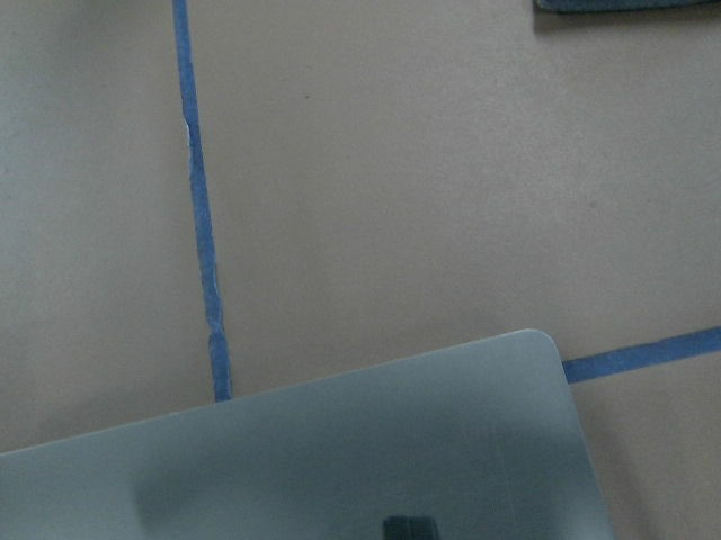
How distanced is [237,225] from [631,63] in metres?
0.233

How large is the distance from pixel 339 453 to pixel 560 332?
11.8cm

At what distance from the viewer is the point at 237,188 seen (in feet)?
1.003

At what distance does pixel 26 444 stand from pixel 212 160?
7.47 inches

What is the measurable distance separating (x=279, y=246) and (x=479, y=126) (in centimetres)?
12.8

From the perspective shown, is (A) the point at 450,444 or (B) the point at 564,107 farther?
(B) the point at 564,107

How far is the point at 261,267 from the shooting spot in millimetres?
287

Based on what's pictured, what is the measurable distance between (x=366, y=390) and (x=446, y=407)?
38mm

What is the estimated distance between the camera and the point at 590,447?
22.8cm

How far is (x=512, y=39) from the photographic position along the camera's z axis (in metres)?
0.299

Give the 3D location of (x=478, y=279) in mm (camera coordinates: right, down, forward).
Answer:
(58, 6, 261)

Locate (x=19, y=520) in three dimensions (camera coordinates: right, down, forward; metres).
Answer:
(-0.174, 0.128, 0.263)

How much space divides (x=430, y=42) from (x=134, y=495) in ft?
0.966

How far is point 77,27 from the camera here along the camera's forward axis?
37.5 centimetres

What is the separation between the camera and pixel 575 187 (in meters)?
0.265

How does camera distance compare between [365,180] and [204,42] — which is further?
[204,42]

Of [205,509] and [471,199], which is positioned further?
[471,199]

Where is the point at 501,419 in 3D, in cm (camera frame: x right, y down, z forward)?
(6.2, 6.7, 23.1)

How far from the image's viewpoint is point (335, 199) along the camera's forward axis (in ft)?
0.954

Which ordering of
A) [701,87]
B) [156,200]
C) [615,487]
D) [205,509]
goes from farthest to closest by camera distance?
[156,200] → [701,87] → [205,509] → [615,487]

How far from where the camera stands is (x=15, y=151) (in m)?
0.350

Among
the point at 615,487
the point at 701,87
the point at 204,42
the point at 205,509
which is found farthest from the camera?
the point at 204,42

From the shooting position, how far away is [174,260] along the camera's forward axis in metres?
0.300
